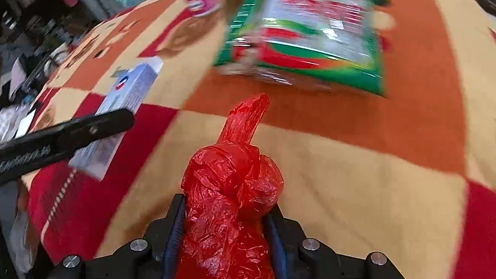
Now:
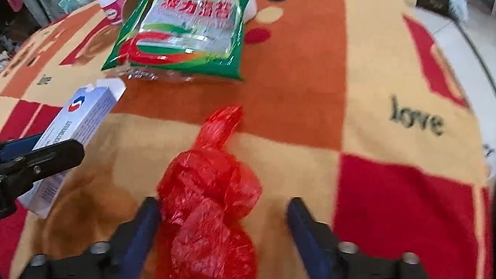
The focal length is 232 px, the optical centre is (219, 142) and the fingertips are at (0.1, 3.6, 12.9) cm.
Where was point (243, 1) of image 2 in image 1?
[370, 5]
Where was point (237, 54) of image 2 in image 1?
[377, 65]
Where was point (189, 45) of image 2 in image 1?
[323, 49]
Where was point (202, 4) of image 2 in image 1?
[325, 3]
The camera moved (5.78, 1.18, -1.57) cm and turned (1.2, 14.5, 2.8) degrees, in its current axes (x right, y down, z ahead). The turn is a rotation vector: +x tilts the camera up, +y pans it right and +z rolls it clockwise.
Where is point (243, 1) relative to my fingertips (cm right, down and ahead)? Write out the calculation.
Match in image 1: (370, 5)
Lens distortion: too large to triangulate
Depth by eye ≈ 17.6 cm
Right of the camera ≈ 2.1 cm
Down from the camera ≈ -12.4 cm
Offset = (right, down, depth) − fingertips = (2.1, -12.4, 17.6) − (0.1, 3.6, 12.9) = (2.0, -16.0, 4.7) cm
Is that point where the fingertips would close? no
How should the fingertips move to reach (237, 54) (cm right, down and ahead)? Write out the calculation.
Match in image 1: (377, 65)
Lens distortion: too large to triangulate
Depth by eye ≈ 17.2 cm
Right of the camera ≈ 1.4 cm
Down from the camera ≈ -6.9 cm
Offset = (right, down, depth) − fingertips = (1.4, -6.9, 17.2) − (0.1, 3.6, 12.9) = (1.3, -10.5, 4.3) cm
Is that point where the fingertips would close? no
